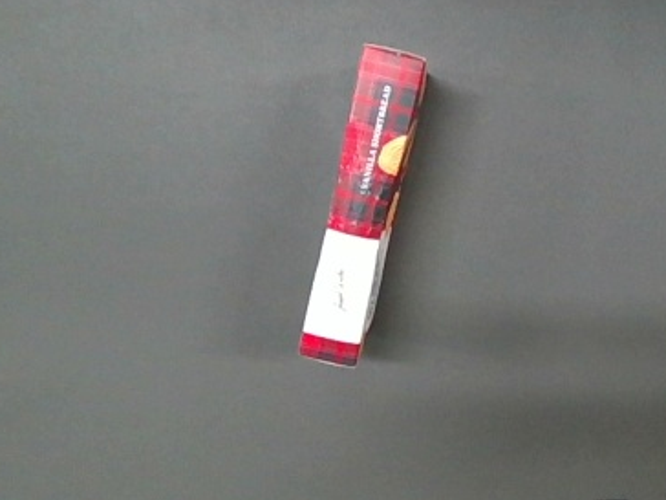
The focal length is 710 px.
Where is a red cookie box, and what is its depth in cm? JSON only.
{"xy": [368, 209], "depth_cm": 45.6}
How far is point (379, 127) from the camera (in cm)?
44.4
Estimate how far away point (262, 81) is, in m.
0.522
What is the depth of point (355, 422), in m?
0.574
